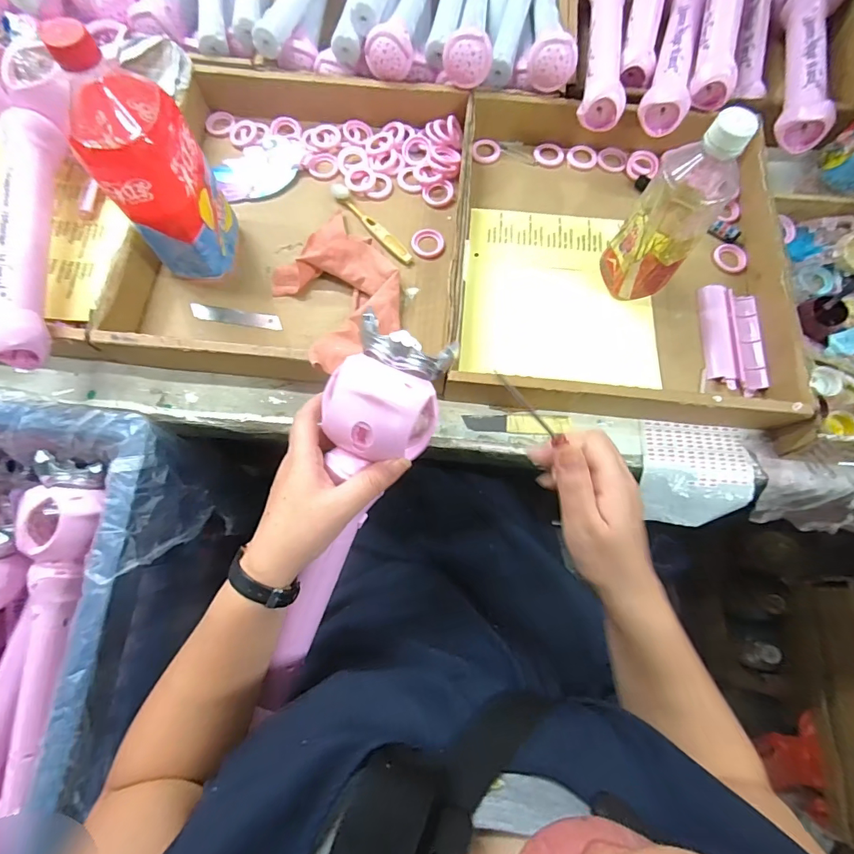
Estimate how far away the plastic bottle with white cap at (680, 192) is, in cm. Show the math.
Endpoints: (754, 112), (608, 292)
Physical size ≈ 22.2 cm
Size in pixels = √((754 − 608)² + (292 − 112)²) = 232 px
Focal length ≈ 440 px
Depth = focal length × physical size ÷ size in pixels = 440 × 22.2 ÷ 232 = 42.1 cm
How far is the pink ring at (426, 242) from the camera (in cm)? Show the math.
Endpoints: (410, 245), (446, 245)
Physical size ≈ 4.2 cm
Size in pixels = 446 − 410 = 36 px
Depth = focal length × physical size ÷ size in pixels = 440 × 4.2 ÷ 36 = 51.3 cm
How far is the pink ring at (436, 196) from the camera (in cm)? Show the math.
Endpoints: (421, 194), (455, 194)
Physical size ≈ 4.2 cm
Size in pixels = 455 − 421 = 34 px
Depth = focal length × physical size ÷ size in pixels = 440 × 4.2 ÷ 34 = 54.4 cm
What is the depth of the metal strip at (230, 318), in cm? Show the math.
Endpoints: (191, 311), (281, 324)
Physical size ≈ 10.2 cm
Size in pixels = √((281 − 191)² + (324 − 311)²) = 91 px
Depth = focal length × physical size ÷ size in pixels = 440 × 10.2 ÷ 91 = 49.3 cm
